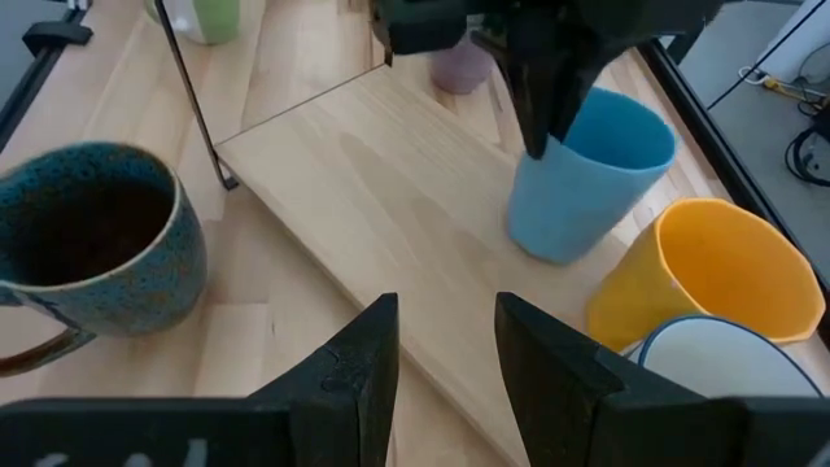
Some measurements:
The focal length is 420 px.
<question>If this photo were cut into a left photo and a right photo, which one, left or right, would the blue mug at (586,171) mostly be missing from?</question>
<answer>left</answer>
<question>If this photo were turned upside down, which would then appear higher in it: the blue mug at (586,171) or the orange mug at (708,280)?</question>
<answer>the orange mug</answer>
